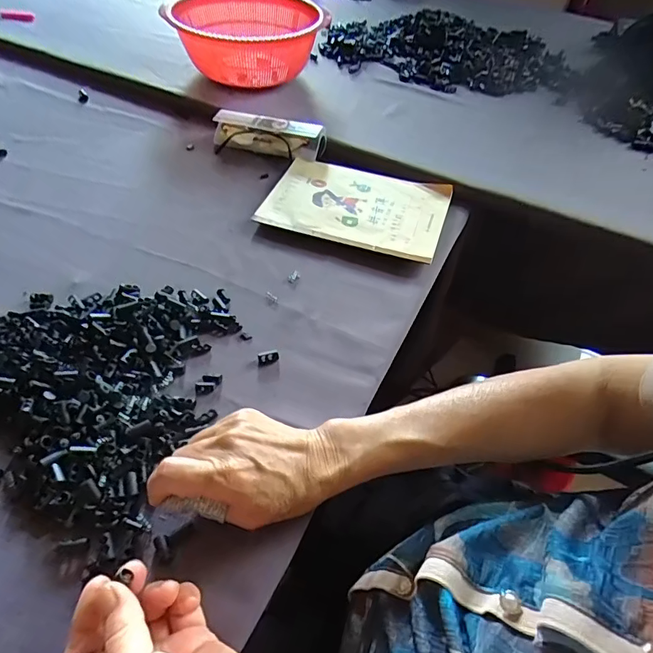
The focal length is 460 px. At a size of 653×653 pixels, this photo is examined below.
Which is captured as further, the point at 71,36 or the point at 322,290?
the point at 71,36

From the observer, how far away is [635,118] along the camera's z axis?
2.381 feet

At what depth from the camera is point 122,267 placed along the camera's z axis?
19.18 inches

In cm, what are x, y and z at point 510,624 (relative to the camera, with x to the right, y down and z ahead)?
(10.1, 16.3, 24.5)

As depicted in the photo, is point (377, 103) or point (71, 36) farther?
point (71, 36)

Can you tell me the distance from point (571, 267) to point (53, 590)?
1.978 ft

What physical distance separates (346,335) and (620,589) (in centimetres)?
28.0

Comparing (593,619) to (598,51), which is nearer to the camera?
(593,619)

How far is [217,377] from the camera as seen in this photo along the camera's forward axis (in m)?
0.40

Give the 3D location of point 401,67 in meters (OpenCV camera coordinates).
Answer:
(0.135, -0.464, 0.831)

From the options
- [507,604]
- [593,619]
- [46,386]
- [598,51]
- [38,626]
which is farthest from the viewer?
[598,51]

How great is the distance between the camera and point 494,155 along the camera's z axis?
831 millimetres

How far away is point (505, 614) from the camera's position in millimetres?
249

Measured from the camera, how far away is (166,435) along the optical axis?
1.165 ft

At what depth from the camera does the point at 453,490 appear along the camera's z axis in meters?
0.42

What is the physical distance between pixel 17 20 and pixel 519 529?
3.929 feet

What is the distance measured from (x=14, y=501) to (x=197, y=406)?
0.448 feet

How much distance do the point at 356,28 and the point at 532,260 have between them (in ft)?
2.22

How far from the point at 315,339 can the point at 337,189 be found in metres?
0.24

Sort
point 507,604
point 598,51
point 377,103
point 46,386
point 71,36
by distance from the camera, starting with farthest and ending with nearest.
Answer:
point 598,51, point 71,36, point 377,103, point 46,386, point 507,604

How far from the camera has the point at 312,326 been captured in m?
0.44

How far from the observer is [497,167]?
0.86m

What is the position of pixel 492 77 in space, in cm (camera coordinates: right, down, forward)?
(29.0, -43.4, 80.5)
